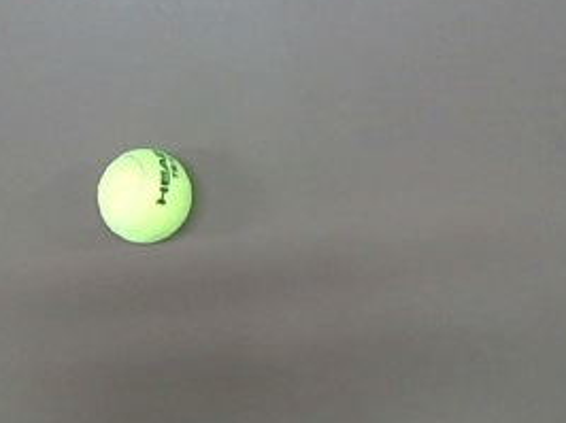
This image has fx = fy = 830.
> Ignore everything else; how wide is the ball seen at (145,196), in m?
approx. 0.066 meters
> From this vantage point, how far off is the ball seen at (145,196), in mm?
approx. 559 millimeters
